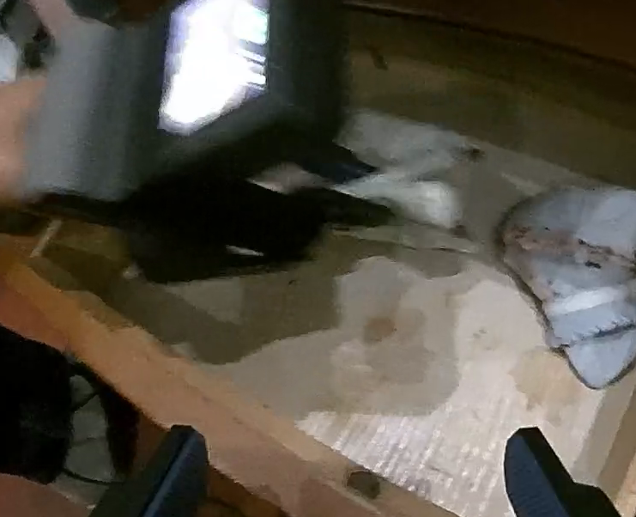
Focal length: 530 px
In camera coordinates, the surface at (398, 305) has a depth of 302 millimeters.
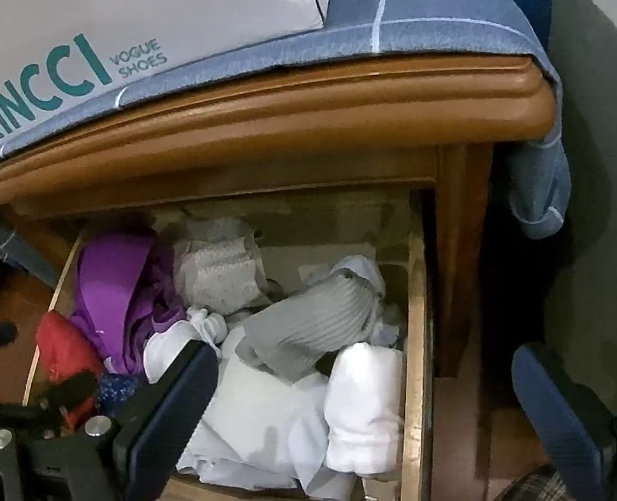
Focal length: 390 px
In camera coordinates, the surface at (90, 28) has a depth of 158 millimeters.
